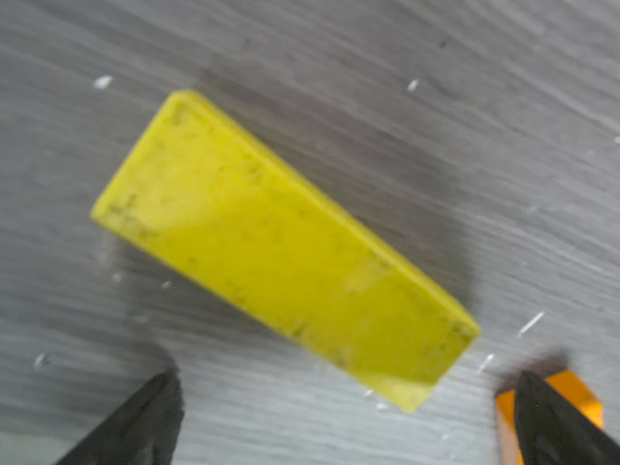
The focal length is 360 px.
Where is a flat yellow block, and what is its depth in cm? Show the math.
Pixel: (281, 250)
Endpoints: (253, 317), (333, 201)
Span in pixels = √((333 - 253)² + (317 - 201)²) = 141 px
Physical span ≈ 2.9 cm
Distance = focal length · physical span / span in pixels = 360 · 2.9 / 141 = 7.4 cm
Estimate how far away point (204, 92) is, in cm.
7.7
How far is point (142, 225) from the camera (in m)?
0.07
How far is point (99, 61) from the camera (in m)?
0.07
